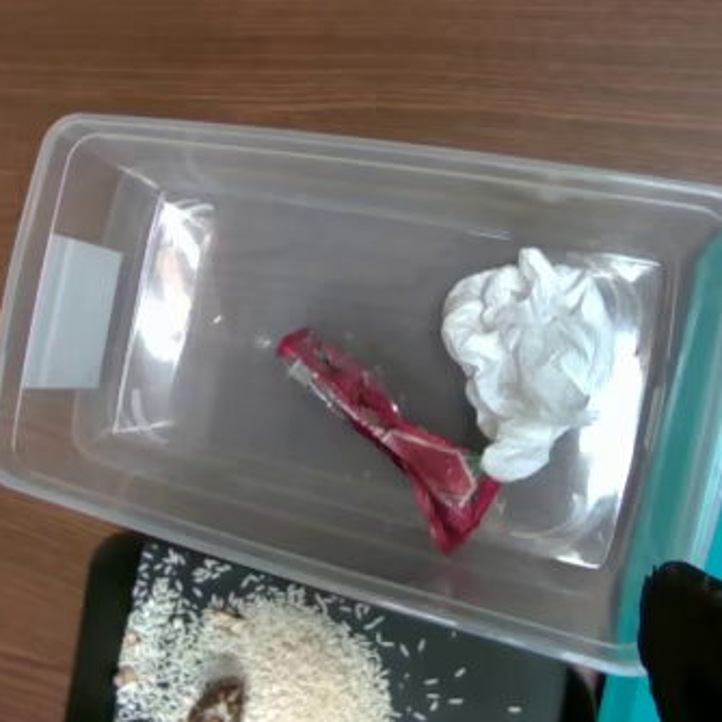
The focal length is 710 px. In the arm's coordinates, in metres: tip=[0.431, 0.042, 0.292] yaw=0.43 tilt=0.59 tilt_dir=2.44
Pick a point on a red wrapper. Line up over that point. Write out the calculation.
Red wrapper: pixel (452, 489)
Going straight down, the gripper lands at: (453, 446)
Gap right in the image: about -0.001 m
Gap up in the image: about -0.022 m
Image right, in the arm's axes = (cos(yaw), sin(yaw)) = (cos(0.43), sin(0.43)) = (0.909, 0.417)
Image up, in the arm's axes = (-sin(yaw), cos(yaw)) = (-0.417, 0.909)
Move = gap right * image right + gap up * image up = -0.001 * (0.909, 0.417) + (-0.022) * (-0.417, 0.909) = (0.008, -0.020) m
New position = tip + move = (0.431, 0.042) + (0.008, -0.020) = (0.439, 0.022) m
Distance to move = sqrt(0.008^2 + (-0.020)^2) = 0.022 m
Already lined up (within 0.02 m)? 0.022 >= 0.02, so no
